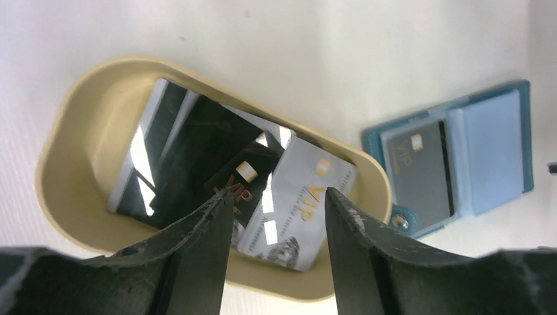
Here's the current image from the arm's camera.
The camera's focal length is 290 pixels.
Which is nearer in depth, the tan oval tray seen at (71, 130) or point (343, 103)? Tell me briefly.
=> Closer: the tan oval tray seen at (71, 130)
am i right that point (393, 42) is further from camera than point (16, 208)
Reply YES or NO.
=> YES.
closer one? point (318, 57) / point (98, 217)
Tell me briefly.
=> Looks like point (98, 217).
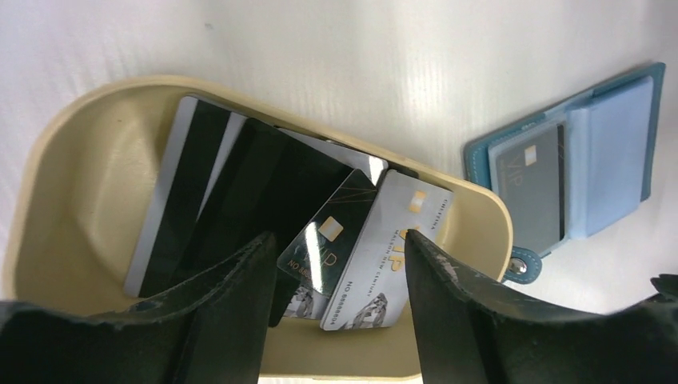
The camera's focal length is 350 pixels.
Which is nearer in depth, the tan oval tray seen at (88, 159) or the gold chip seen at (331, 227)? Tell me briefly.
=> Closer: the tan oval tray
am i right that point (155, 82) is further from camera than the pale card seen at (383, 255)
Reply YES or NO.
=> NO.
